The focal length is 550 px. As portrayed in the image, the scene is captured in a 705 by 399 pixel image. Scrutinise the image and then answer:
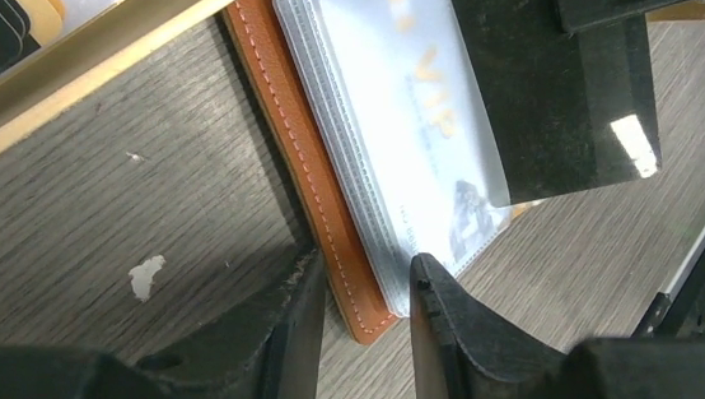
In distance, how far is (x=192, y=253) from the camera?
0.132 meters

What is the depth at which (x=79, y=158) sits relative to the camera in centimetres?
11.5

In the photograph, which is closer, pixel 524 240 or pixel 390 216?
pixel 390 216

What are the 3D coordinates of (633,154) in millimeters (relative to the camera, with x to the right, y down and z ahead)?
(85, -13, 162)

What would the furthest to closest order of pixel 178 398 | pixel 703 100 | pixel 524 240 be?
pixel 703 100
pixel 524 240
pixel 178 398

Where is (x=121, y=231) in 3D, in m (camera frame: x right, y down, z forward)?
(-0.050, 0.007, 0.122)

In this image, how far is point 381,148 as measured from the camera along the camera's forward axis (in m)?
0.146

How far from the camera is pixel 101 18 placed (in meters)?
0.100

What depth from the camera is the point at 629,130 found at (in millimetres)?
160

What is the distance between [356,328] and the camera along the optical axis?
0.510ft

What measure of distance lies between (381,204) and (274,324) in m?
0.064

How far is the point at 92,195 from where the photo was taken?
118 mm

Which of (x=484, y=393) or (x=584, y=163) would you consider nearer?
(x=484, y=393)

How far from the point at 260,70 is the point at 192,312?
0.198 ft

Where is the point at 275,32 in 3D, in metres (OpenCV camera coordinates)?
(-0.018, -0.040, 0.133)

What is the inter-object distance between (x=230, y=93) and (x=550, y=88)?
3.63 inches

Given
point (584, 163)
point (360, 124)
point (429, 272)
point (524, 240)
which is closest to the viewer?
point (429, 272)

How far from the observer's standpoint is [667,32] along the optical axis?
0.252 m

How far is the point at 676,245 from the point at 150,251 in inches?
10.79

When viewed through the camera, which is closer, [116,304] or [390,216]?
[116,304]

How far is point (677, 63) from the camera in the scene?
262 mm

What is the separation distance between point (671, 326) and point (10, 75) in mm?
308

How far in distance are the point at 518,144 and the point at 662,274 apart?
0.170 metres
